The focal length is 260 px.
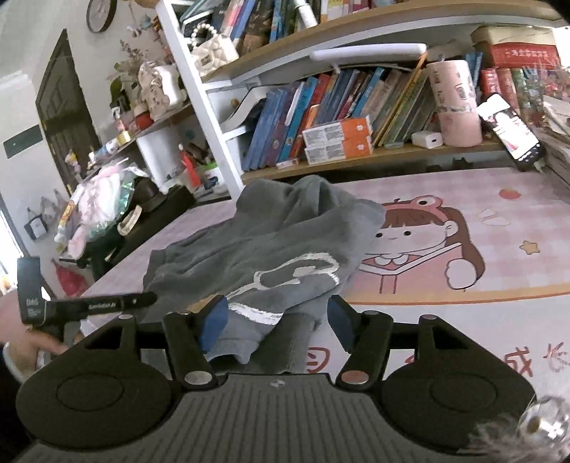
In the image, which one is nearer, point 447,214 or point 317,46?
point 447,214

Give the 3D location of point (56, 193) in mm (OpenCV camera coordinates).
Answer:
(-2141, -425, 1929)

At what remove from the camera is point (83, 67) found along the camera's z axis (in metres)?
1.086

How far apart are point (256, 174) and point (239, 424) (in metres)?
0.677

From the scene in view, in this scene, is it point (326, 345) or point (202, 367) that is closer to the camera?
point (202, 367)

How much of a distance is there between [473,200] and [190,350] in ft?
1.281

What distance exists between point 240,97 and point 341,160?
1.399ft

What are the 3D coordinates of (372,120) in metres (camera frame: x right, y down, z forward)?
(0.210, -0.251, 0.508)

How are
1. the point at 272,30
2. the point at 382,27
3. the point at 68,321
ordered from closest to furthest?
the point at 68,321, the point at 382,27, the point at 272,30

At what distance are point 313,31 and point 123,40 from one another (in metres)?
0.757

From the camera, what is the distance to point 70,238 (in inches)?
26.11

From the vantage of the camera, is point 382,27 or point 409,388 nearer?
point 409,388

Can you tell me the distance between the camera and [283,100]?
1.909ft

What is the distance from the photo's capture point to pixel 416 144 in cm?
45.6

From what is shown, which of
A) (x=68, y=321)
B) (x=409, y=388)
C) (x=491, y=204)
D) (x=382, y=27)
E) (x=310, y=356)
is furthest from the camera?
(x=382, y=27)

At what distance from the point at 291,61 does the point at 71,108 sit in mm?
1811

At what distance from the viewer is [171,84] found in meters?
0.591

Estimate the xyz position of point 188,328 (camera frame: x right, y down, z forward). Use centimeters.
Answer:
(-2.9, 3.0, 8.1)

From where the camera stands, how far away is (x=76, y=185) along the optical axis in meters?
1.848

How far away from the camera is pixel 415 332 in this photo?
0.077 m

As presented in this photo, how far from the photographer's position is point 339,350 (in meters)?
0.193

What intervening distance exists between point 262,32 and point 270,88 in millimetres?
157

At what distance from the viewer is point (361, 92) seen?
48.3 cm
